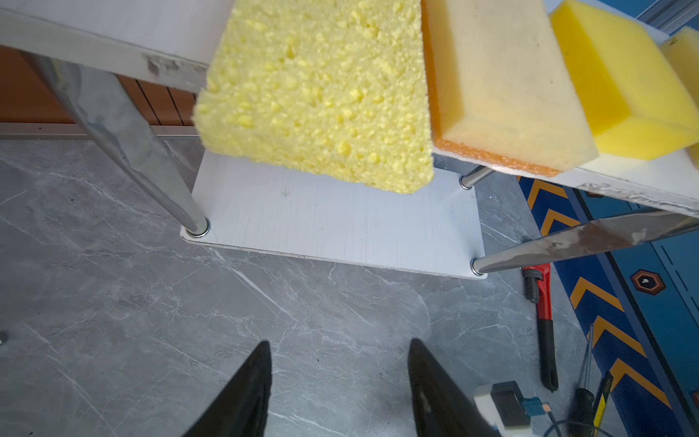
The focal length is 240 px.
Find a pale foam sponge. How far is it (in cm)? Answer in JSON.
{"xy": [311, 101], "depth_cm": 8.2}
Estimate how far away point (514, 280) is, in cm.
52.4
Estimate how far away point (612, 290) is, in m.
0.52
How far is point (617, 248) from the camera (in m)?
0.27
